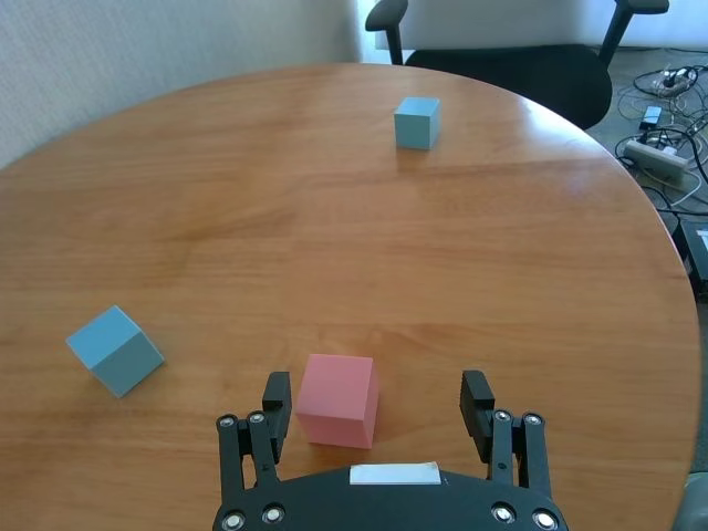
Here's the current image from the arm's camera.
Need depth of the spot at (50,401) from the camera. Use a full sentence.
The spot at (50,401) lies at roughly 0.240 meters from the camera.
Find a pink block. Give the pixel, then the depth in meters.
(337,399), 0.183 meters
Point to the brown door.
I don't see the brown door anywhere in the frame.
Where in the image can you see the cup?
I can't find the cup in this picture.
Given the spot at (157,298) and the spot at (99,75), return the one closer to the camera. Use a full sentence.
Looking at the spot at (157,298) and the spot at (99,75), the camera sits closer to the spot at (157,298).
